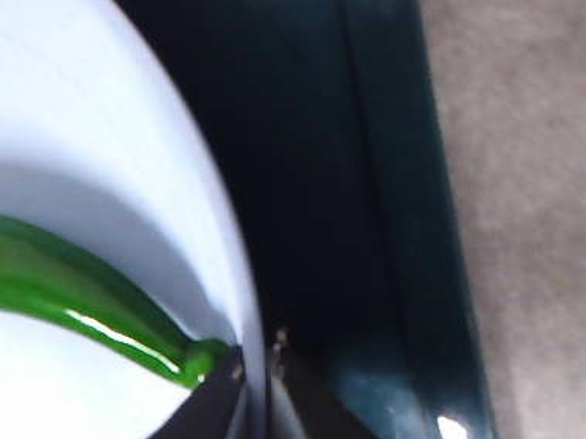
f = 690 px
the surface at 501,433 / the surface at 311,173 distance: 6.0 cm
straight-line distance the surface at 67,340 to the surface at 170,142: 6.0 cm
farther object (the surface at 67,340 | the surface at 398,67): the surface at 67,340
